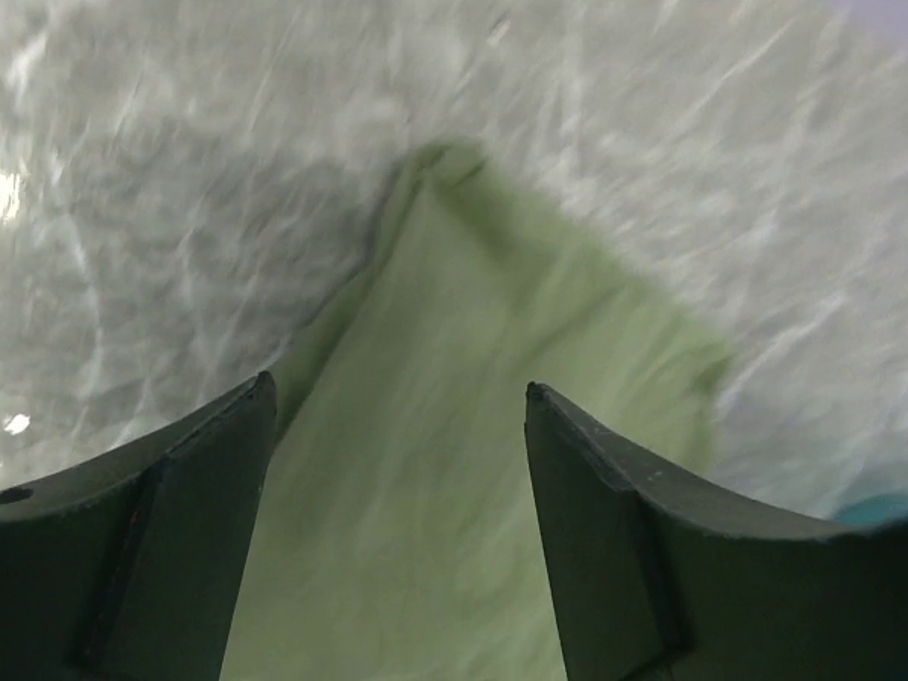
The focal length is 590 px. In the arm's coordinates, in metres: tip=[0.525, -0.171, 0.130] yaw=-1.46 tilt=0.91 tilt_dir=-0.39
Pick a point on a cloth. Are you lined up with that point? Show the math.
Cloth: at (396, 566)
Spot straight below the gripper: (270, 337)
Gap right in the image ≈ 0.050 m
Gap up in the image ≈ -0.106 m
Image right, in the arm's axes = (cos(yaw), sin(yaw)) = (cos(-1.46), sin(-1.46)) = (0.111, -0.994)
Image up, in the arm's axes = (-sin(yaw), cos(yaw)) = (0.994, 0.111)
Move = gap right · image right + gap up · image up = 0.050 · (0.111, -0.994) + (-0.106) · (0.994, 0.111) = (-0.100, -0.061) m
Goal = tip + move = (0.525, -0.171) + (-0.100, -0.061) = (0.425, -0.232) m
Distance to move = √((-0.100)² + (-0.061)²) = 0.117 m
Lined up (within 0.02 m)? 0.117 ≥ 0.02, so no
